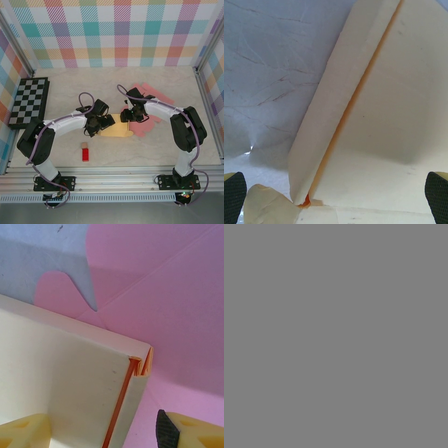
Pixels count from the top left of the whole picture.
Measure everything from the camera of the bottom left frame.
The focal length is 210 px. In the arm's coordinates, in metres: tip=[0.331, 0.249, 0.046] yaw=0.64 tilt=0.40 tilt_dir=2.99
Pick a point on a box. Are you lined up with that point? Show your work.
Box: at (10, 347)
Where the gripper would land: (104, 423)
Gap right in the image ~ -0.044 m
Gap up in the image ~ 0.031 m
Image right, in the arm's axes = (cos(yaw), sin(yaw)) = (cos(0.64), sin(0.64)) = (0.802, 0.597)
Image up, in the arm's axes = (-sin(yaw), cos(yaw)) = (-0.597, 0.802)
Move = gap right * image right + gap up * image up = -0.044 * (0.802, 0.597) + 0.031 * (-0.597, 0.802) = (-0.054, -0.001) m
Goal = tip + move = (0.331, 0.249) + (-0.054, -0.001) = (0.277, 0.248) m
Distance to move = sqrt((-0.054)**2 + (-0.001)**2) = 0.054 m
Lined up (within 0.02 m)? 0.054 >= 0.02, so no
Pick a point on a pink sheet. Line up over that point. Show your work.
Pink sheet: at (200, 309)
Where the gripper would land: (104, 423)
Gap right in the image ~ 0.040 m
Gap up in the image ~ 0.047 m
Image right, in the arm's axes = (cos(yaw), sin(yaw)) = (cos(0.64), sin(0.64)) = (0.802, 0.597)
Image up, in the arm's axes = (-sin(yaw), cos(yaw)) = (-0.597, 0.802)
Move = gap right * image right + gap up * image up = 0.040 * (0.802, 0.597) + 0.047 * (-0.597, 0.802) = (0.004, 0.062) m
Goal = tip + move = (0.331, 0.249) + (0.004, 0.062) = (0.335, 0.311) m
Distance to move = sqrt(0.004**2 + 0.062**2) = 0.062 m
Already lined up (within 0.02 m)? 0.062 >= 0.02, so no
